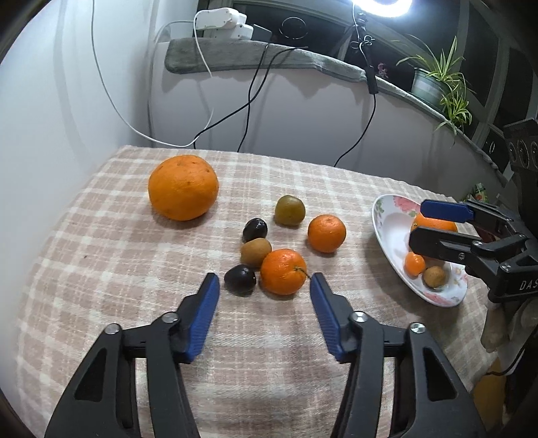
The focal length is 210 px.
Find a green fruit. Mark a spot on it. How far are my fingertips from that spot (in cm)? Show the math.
Where the fingertips would meet: pixel (264, 278), depth ≈ 13.1 cm
Green fruit: pixel (290, 212), depth ≈ 21.0 cm
Forward = object depth - fingertip depth = 21.0 - 13.1 = 7.9 cm
Right of the fingertips ≈ 2.6 cm
Down from the fingertips ≈ -4.7 cm
Total distance = sqrt(forward^2 + right^2 + down^2) = sqrt(7.9^2 + 2.6^2 + (-4.7)^2) = 9.6 cm
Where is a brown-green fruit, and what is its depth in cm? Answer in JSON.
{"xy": [255, 250], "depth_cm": 17.2}
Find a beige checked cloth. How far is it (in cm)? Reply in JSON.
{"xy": [264, 376], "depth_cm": 11.6}
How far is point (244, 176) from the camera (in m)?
0.271
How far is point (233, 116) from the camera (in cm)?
41.9
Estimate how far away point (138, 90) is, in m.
0.302
